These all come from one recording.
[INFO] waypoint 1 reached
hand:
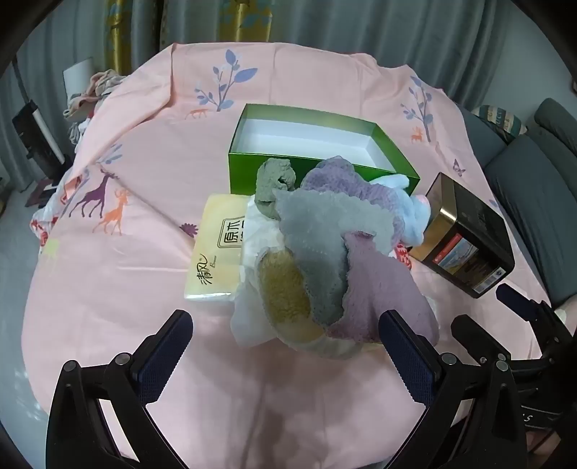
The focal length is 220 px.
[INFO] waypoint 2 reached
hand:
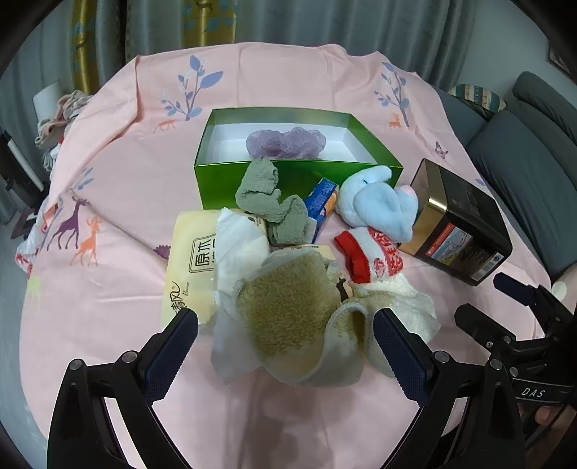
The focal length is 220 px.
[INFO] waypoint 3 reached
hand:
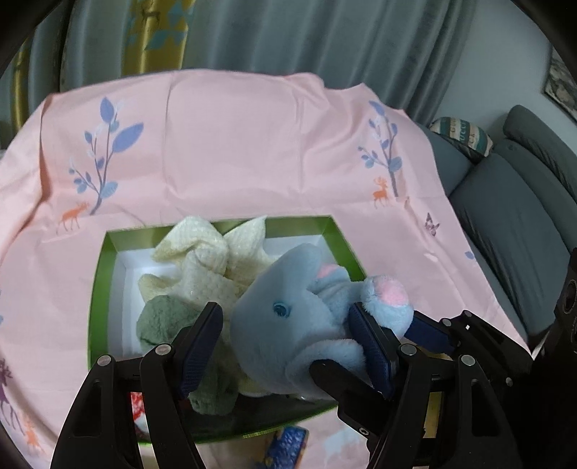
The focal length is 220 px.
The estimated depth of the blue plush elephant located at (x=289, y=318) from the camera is 0.10 metres.
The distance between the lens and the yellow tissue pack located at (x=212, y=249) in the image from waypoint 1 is 0.18 metres.
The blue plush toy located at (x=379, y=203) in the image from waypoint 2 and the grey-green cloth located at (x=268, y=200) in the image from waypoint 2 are 0.12 metres apart.
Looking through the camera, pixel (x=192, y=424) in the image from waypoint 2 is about 0.13 metres away.
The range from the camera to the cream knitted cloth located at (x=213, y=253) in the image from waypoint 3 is 0.18 metres.
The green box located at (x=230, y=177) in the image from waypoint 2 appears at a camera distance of 0.24 metres.
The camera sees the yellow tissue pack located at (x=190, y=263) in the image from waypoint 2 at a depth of 0.17 metres.
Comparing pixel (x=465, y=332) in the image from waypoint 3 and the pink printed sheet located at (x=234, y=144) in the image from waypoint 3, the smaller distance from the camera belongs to pixel (x=465, y=332) in the image from waypoint 3.
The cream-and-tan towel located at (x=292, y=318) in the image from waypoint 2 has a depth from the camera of 0.13 metres.
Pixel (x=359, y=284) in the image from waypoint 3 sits 0.11 metres from the camera.
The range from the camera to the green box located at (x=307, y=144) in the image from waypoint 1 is 0.42 metres.
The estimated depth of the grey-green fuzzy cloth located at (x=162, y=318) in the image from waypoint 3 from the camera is 0.12 metres.
